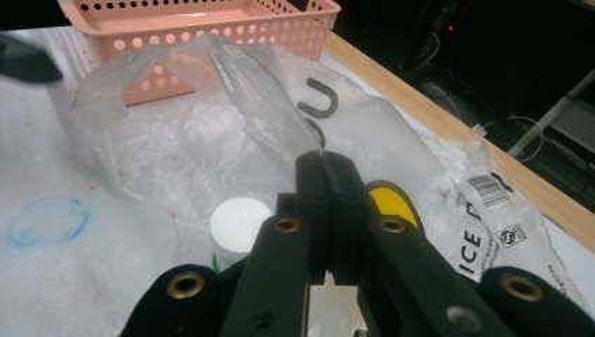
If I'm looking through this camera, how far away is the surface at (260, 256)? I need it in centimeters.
approx. 6.1cm
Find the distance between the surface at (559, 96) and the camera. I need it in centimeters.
approx. 127.5cm
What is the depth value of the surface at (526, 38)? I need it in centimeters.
approx. 138.3cm
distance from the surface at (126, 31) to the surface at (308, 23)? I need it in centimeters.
approx. 20.1cm
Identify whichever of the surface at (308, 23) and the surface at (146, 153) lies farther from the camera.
the surface at (308, 23)
